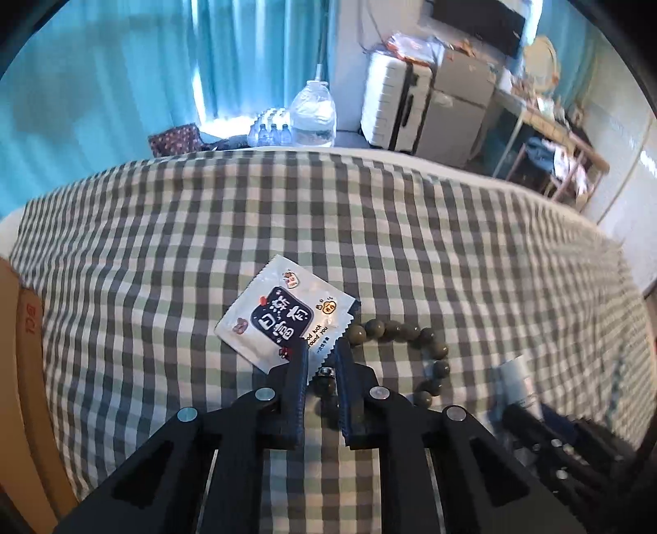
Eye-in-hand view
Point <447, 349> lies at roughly 135 mm from the camera.
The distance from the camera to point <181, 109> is 1143 mm.
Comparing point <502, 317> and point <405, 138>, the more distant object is point <405, 138>.
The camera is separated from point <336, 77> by 1231 mm.
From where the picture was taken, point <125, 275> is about 141 mm away.
